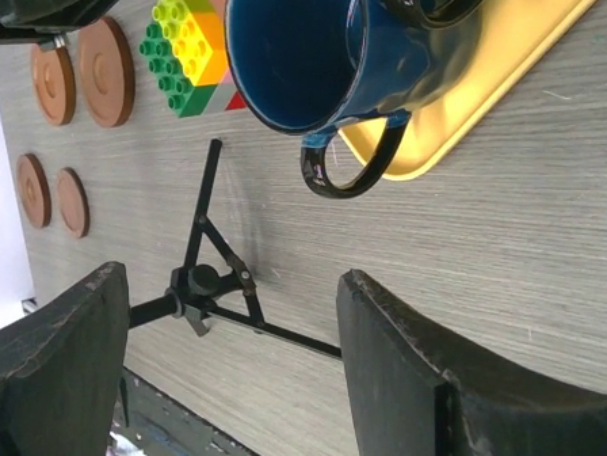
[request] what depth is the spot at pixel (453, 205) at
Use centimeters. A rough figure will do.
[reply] 31 centimetres.
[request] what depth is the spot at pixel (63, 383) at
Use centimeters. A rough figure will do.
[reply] 9 centimetres.
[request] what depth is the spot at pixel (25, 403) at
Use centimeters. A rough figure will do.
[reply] 7 centimetres.
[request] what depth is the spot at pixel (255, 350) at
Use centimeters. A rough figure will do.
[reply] 49 centimetres.
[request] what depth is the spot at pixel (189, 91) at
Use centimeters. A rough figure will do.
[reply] 37 centimetres.
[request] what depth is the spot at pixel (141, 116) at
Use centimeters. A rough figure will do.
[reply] 54 centimetres.
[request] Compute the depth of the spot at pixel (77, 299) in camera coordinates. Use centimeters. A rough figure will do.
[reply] 11 centimetres.
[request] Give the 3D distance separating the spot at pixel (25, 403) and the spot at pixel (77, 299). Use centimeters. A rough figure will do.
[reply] 4 centimetres.
